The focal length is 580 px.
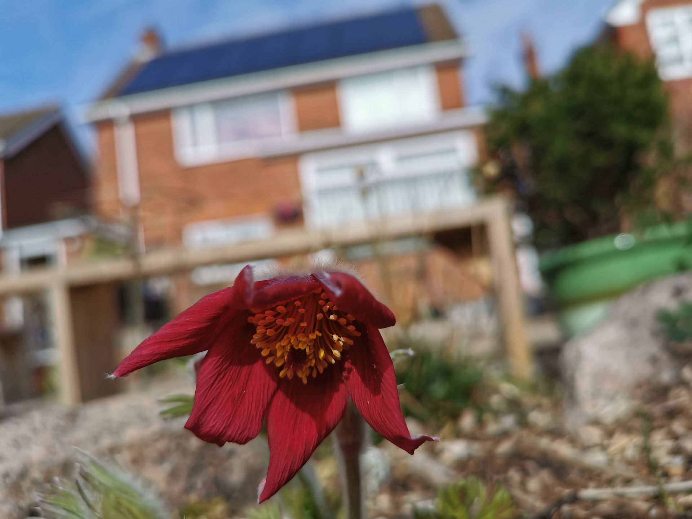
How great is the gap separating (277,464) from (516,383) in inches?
77.7

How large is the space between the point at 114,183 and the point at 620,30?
482 inches

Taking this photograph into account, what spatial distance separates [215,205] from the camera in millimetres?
13555

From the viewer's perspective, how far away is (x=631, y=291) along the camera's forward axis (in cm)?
237

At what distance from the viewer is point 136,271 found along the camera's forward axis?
267 cm

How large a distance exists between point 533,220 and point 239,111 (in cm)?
1134

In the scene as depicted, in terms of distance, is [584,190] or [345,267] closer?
[345,267]

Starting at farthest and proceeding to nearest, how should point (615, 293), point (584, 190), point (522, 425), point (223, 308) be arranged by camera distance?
point (584, 190), point (615, 293), point (522, 425), point (223, 308)

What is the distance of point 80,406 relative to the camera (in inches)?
77.1

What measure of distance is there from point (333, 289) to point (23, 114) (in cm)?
1647

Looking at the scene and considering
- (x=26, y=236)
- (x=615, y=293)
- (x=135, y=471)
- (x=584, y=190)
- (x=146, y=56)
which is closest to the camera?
(x=135, y=471)

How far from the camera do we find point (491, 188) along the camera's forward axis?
13.4ft

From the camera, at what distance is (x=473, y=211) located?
2.71 meters

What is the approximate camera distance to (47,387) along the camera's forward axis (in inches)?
293

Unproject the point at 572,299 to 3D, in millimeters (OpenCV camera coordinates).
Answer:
(1113, 198, 2879)

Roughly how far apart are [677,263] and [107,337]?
264 cm

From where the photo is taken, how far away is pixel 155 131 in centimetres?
1398

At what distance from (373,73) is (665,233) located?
38.7 ft

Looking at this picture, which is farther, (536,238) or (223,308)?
(536,238)

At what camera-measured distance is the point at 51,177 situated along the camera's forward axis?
1593cm

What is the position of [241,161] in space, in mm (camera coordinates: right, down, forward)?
(-2438, -2286, 13664)

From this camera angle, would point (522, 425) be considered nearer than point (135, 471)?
No

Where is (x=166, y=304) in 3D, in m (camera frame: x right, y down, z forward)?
(-2.53, 0.63, 8.23)
